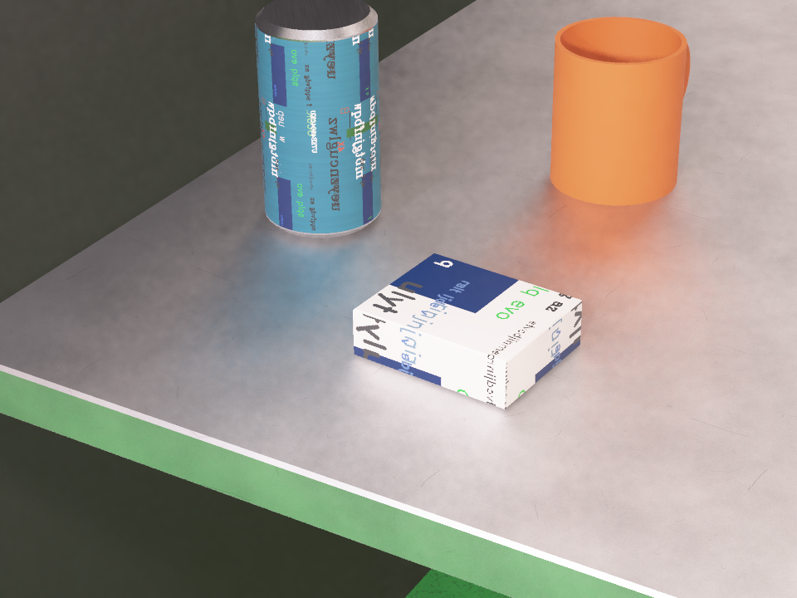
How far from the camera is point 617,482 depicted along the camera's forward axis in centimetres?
76.3

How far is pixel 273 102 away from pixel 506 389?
0.23 metres

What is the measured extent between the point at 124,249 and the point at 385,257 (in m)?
0.14

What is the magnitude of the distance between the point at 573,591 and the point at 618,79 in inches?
13.54

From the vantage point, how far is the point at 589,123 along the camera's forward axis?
978 millimetres

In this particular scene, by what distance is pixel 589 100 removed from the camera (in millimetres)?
971

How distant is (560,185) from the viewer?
1013 millimetres

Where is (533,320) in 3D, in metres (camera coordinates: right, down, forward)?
(0.065, 0.010, 0.834)

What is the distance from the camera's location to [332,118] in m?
0.93

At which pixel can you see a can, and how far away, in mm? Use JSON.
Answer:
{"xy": [320, 115], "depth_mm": 926}

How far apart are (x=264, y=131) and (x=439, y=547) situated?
0.30 m

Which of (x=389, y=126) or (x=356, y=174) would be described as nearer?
(x=356, y=174)

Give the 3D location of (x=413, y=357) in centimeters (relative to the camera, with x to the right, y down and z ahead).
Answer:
(0.7, 2.8, 83.5)

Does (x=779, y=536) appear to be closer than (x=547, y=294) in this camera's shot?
Yes

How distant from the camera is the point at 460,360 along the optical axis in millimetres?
817

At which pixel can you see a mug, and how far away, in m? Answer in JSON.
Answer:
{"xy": [618, 110], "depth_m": 0.969}

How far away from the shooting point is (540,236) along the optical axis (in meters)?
0.97

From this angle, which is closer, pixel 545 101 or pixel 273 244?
pixel 273 244

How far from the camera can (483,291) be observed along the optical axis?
2.815 feet
